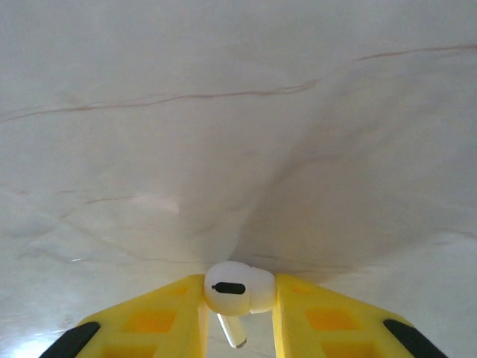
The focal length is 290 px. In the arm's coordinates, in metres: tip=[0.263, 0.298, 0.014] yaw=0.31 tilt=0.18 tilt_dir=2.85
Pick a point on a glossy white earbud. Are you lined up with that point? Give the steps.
Glossy white earbud: at (237, 288)
Going straight down, the gripper lands at: (239, 290)
Gap right in the picture ≈ 0.000 m
Gap up in the picture ≈ 0.006 m
Picture right, in the arm's axes = (cos(yaw), sin(yaw)) = (cos(0.31), sin(0.31)) = (0.952, 0.305)
Picture up, in the arm's axes = (-sin(yaw), cos(yaw)) = (-0.305, 0.952)
Move = gap right × picture right + gap up × picture up = 0.000 × (0.952, 0.305) + 0.006 × (-0.305, 0.952) = (-0.002, 0.006) m
Target = tip + move = (0.263, 0.298) + (-0.002, 0.006) = (0.261, 0.304) m
Distance to move = √((-0.002)² + 0.006²) = 0.006 m
Lined up (within 0.02 m)? 0.006 < 0.02, so yes
